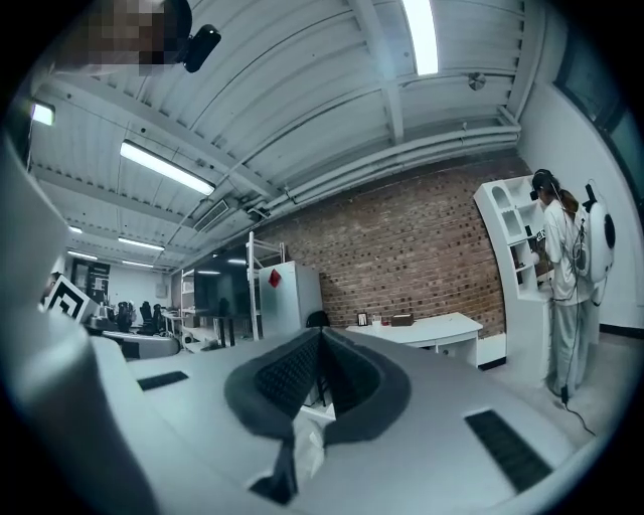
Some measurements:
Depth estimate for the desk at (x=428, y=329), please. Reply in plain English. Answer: Close to 0.99 m.
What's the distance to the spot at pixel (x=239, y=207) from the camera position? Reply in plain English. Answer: The camera is 2.23 m from the spot at pixel (x=239, y=207).
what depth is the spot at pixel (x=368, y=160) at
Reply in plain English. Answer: Looks like 1.47 m.
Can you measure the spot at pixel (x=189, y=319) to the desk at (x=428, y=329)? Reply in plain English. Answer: Around 4.27 m, point to point.
